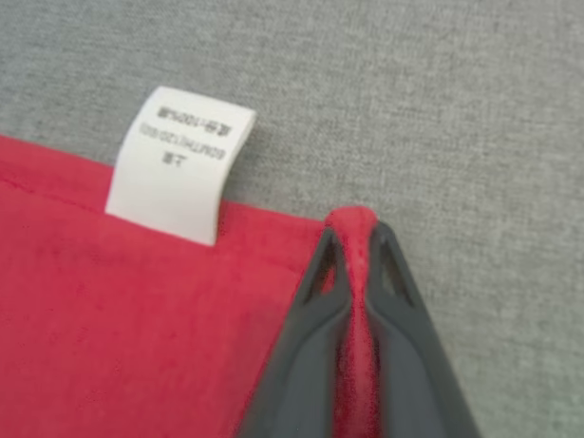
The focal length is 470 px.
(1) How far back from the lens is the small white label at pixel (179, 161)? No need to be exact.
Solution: 10 cm
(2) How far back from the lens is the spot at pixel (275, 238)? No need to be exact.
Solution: 10 cm
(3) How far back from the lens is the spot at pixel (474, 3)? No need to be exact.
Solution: 12 cm
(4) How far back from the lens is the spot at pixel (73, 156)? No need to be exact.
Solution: 11 cm
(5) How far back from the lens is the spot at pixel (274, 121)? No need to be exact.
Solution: 11 cm
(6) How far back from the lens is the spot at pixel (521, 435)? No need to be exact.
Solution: 8 cm
